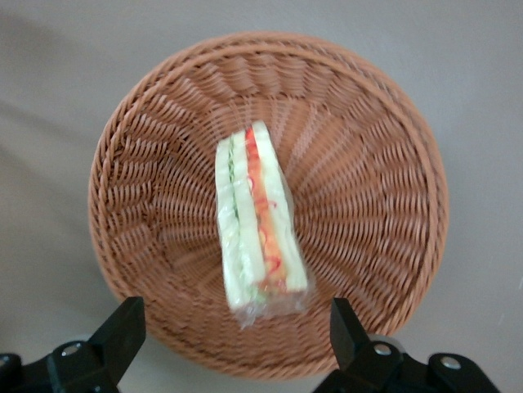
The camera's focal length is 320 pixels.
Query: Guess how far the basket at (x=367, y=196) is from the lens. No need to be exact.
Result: Estimated at 29cm.
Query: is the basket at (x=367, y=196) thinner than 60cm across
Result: yes
